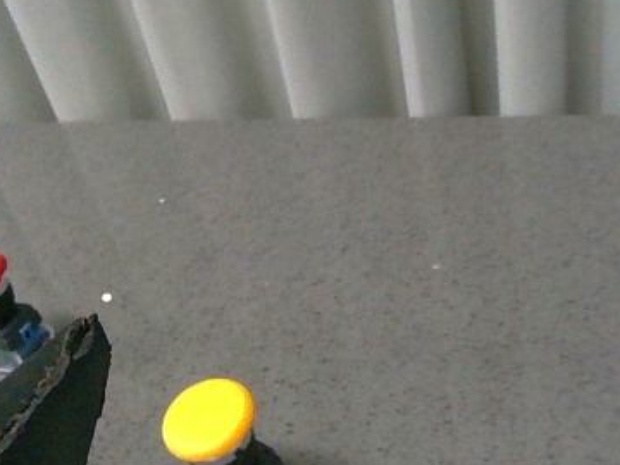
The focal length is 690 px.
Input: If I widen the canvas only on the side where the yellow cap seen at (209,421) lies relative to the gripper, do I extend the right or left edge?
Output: left
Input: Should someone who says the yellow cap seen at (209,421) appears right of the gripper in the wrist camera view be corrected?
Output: yes
